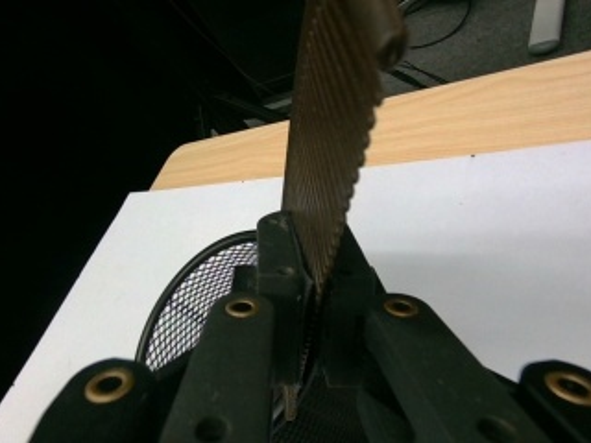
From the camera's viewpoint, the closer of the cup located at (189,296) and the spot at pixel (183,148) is the cup located at (189,296).
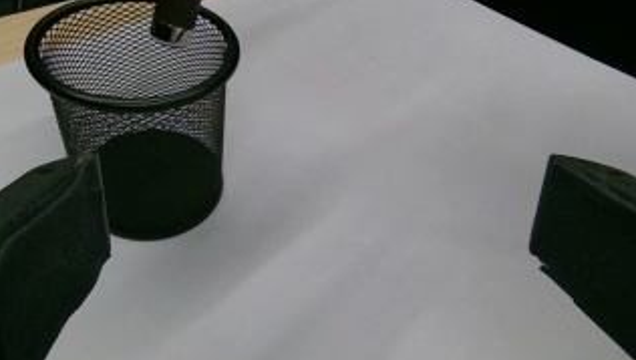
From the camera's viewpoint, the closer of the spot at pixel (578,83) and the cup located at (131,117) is the cup located at (131,117).
